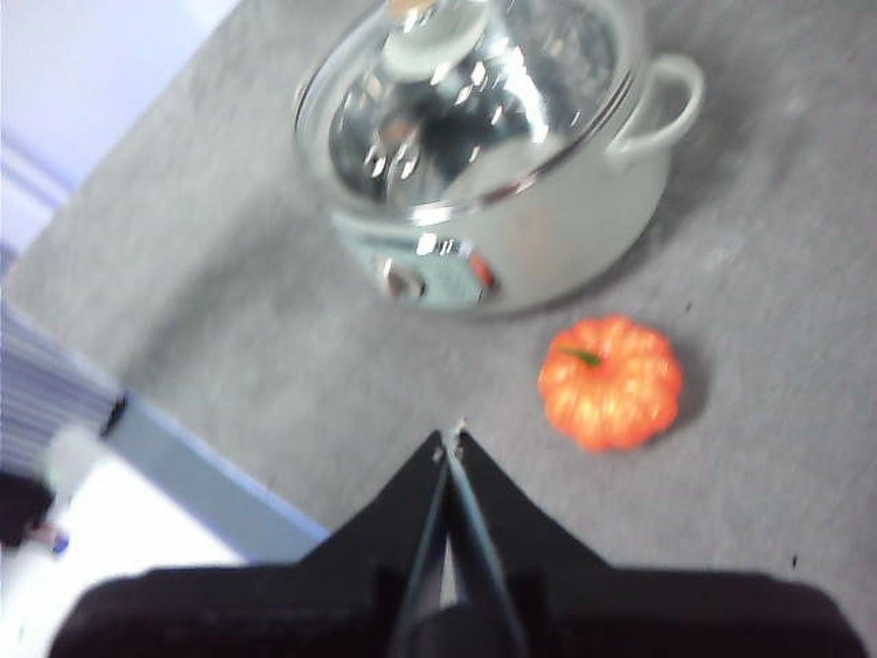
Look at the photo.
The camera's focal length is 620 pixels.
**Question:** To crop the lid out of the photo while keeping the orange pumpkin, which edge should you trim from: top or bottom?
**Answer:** top

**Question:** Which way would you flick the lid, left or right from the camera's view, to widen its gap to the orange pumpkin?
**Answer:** left

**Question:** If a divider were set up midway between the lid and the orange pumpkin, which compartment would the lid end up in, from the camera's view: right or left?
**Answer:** left

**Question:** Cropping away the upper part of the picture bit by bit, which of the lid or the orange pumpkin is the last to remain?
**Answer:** the orange pumpkin

